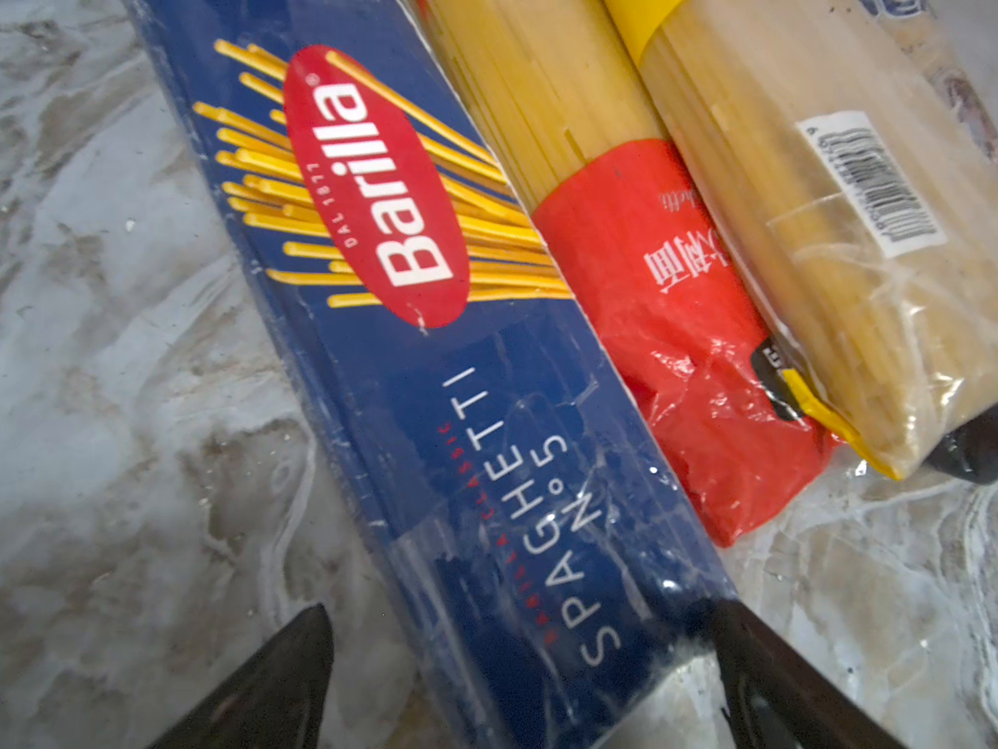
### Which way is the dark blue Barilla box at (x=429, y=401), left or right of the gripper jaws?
left

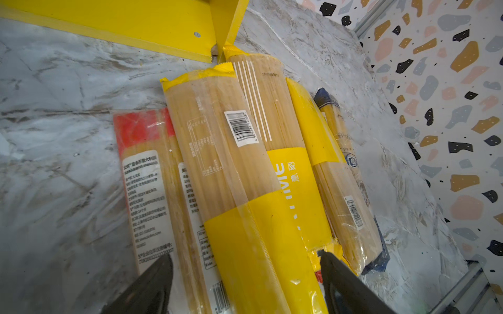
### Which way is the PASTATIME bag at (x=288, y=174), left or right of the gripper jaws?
right

